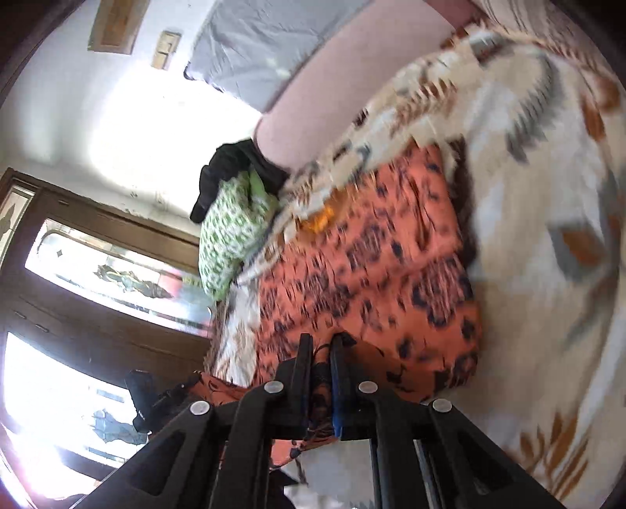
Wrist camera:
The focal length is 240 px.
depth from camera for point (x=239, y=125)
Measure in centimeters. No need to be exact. 78
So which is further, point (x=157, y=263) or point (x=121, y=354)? point (x=157, y=263)
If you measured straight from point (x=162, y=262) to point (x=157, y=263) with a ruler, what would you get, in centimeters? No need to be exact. 3
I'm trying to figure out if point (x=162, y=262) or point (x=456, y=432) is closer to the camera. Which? point (x=456, y=432)
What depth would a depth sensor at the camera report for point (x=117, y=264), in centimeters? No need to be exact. 104
